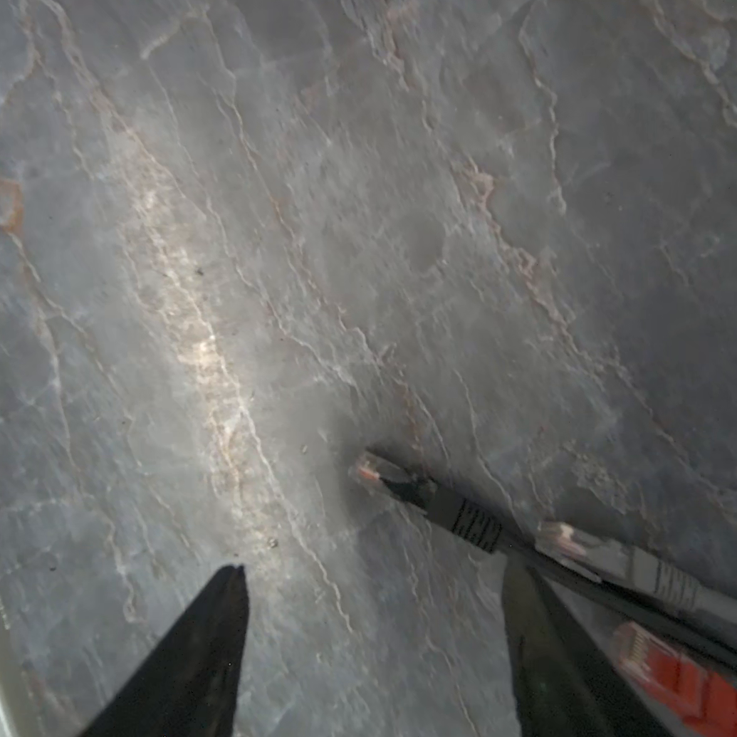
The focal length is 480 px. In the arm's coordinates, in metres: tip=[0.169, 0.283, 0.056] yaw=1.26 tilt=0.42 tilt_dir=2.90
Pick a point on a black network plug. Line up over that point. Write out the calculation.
Black network plug: at (405, 485)
Going straight down, the gripper lands at: (373, 494)
Offset right in the image ≈ 0.009 m
Offset up in the image ≈ 0.007 m
Image right, in the arm's axes = (cos(yaw), sin(yaw)) = (cos(1.26), sin(1.26)) = (0.306, 0.952)
Image up, in the arm's axes = (-sin(yaw), cos(yaw)) = (-0.952, 0.306)
Move = offset right × image right + offset up × image up = 0.009 × (0.306, 0.952) + 0.007 × (-0.952, 0.306) = (-0.004, 0.011) m
New position = tip + move = (0.169, 0.283) + (-0.004, 0.011) = (0.165, 0.294) m
Distance to move = √((-0.004)² + 0.011²) = 0.012 m
Lined up before moving (within 0.02 m)? 0.012 < 0.02, so yes
